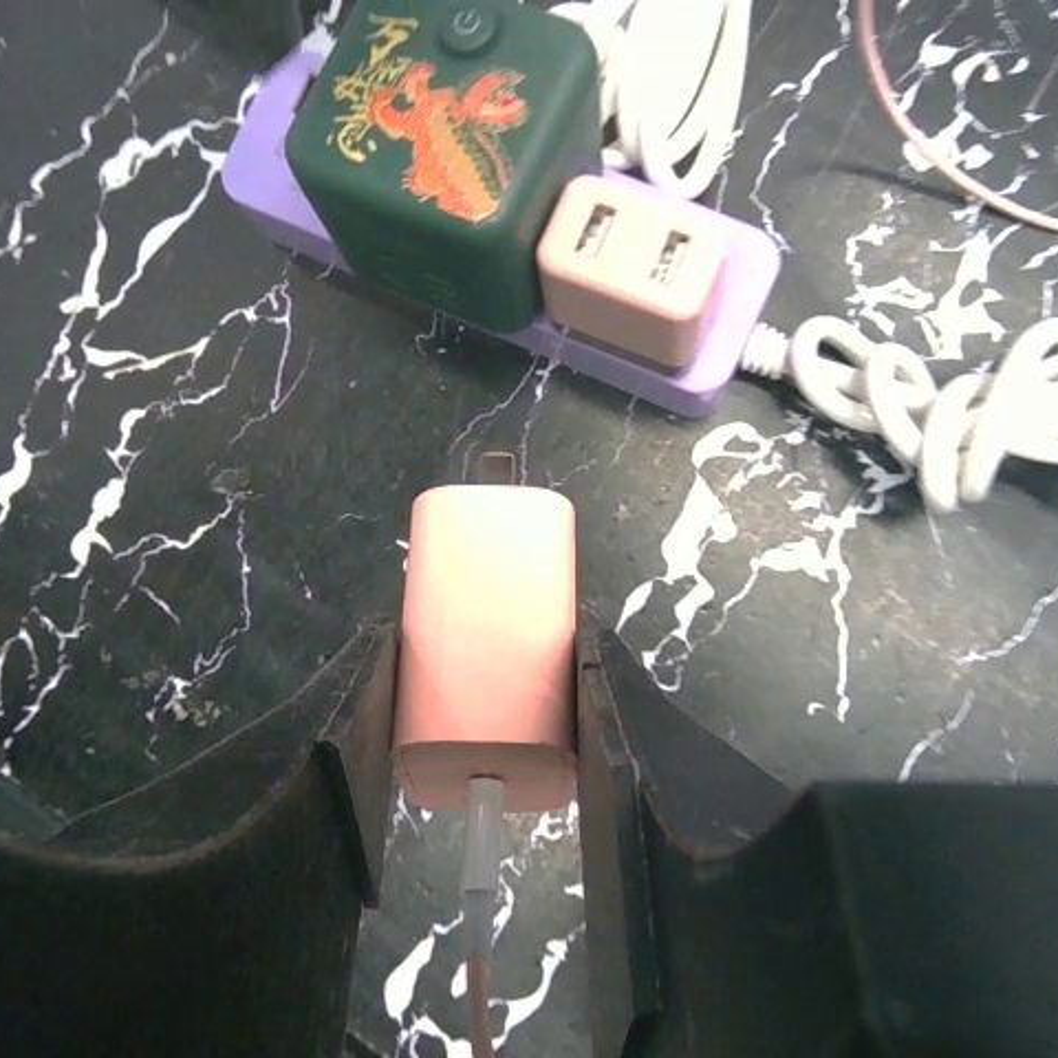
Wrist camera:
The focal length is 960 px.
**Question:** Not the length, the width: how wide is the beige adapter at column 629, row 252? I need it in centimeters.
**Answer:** I'd estimate 4.1 centimeters.

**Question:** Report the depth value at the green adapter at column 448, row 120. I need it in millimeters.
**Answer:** 203 millimeters or so.

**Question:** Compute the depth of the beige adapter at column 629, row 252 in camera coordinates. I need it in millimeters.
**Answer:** 213 millimeters from the camera.

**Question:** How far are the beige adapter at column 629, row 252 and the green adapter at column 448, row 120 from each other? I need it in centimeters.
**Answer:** I'd say 4.8 centimeters.

